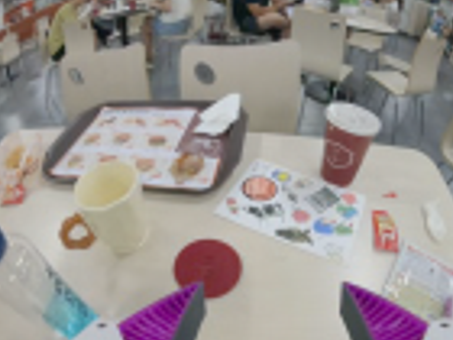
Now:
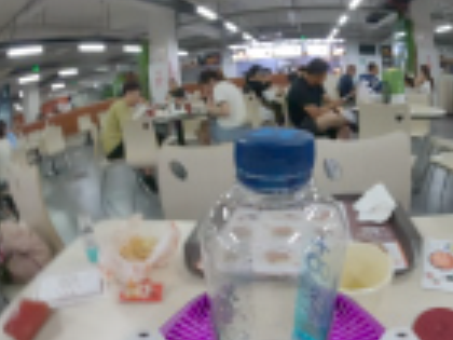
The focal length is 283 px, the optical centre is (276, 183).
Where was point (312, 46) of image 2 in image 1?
out of view
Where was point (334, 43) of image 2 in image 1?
out of view
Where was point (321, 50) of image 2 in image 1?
out of view
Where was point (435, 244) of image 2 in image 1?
[262, 168]
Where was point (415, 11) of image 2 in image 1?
out of view
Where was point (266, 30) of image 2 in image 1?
out of view
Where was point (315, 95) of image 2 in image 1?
out of view
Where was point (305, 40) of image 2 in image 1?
out of view
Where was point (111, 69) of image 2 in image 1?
out of view
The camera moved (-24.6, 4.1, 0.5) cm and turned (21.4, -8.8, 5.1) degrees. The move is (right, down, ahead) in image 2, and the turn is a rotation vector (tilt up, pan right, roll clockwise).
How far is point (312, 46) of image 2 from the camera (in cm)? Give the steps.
In image 1: out of view, so can't triangulate
Depth by eye ≈ 688.1 cm
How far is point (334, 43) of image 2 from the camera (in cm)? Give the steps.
In image 1: out of view, so can't triangulate
Depth by eye ≈ 684.6 cm
